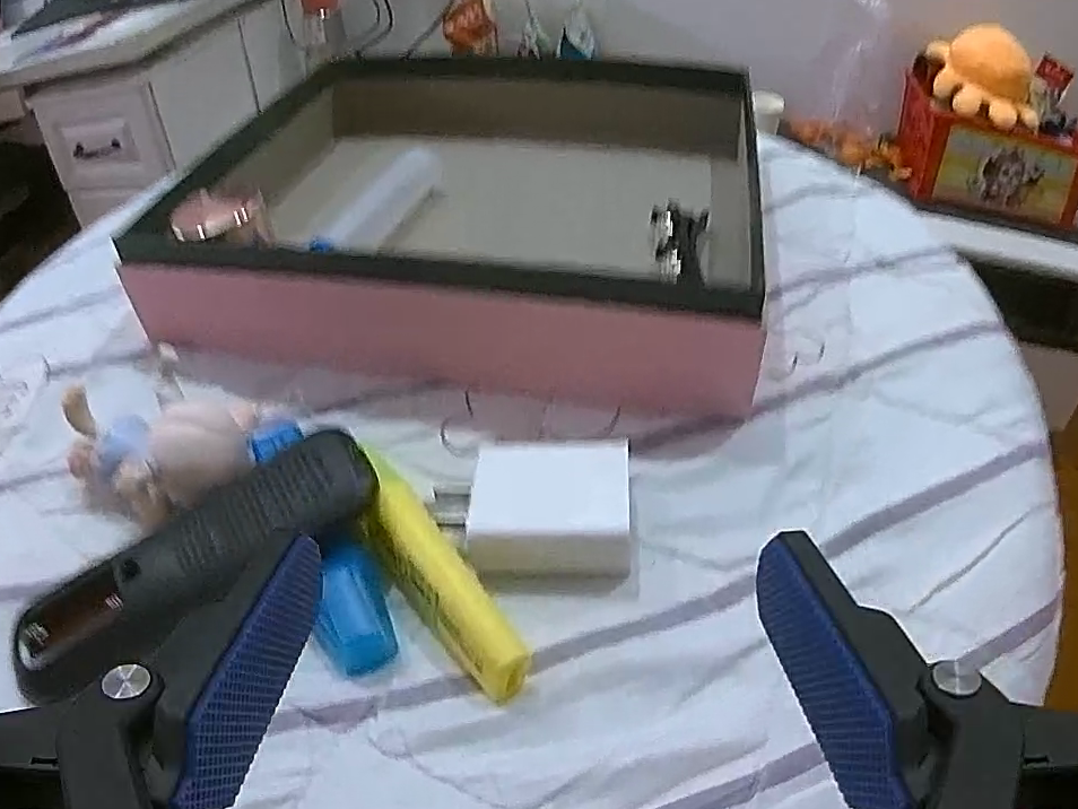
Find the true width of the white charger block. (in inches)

1.9

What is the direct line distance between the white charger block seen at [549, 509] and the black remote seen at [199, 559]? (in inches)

4.4

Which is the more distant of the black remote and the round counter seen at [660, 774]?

black remote

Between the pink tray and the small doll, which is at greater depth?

pink tray

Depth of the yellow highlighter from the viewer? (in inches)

7.5

